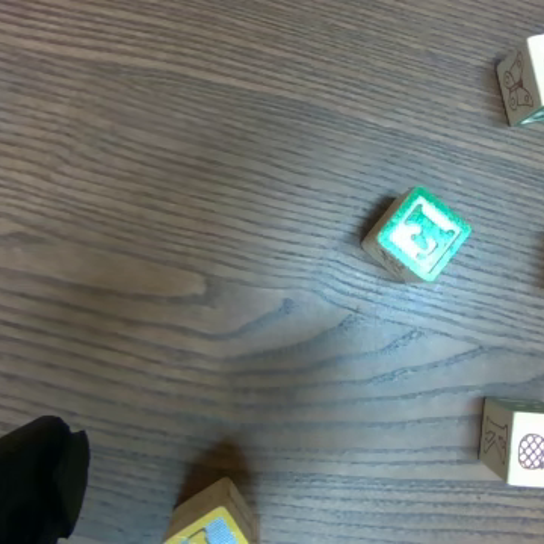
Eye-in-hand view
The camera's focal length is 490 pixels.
Teleop here, how wide is the green-faced cube located at x=417, y=236 so I can set the jaws in cm? Leave out the unit. Answer: 3.3
